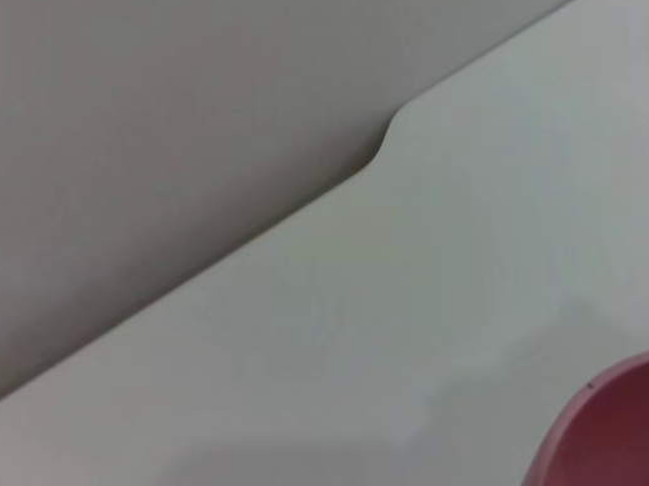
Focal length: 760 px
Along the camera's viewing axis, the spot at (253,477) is 31.7 cm out.
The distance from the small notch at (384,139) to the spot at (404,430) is 17.7 cm.
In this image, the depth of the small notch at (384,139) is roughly 43.5 cm.
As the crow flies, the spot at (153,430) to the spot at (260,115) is 16.0 cm.
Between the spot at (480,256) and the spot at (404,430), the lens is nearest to the spot at (404,430).
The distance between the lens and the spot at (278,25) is 35.1 cm.
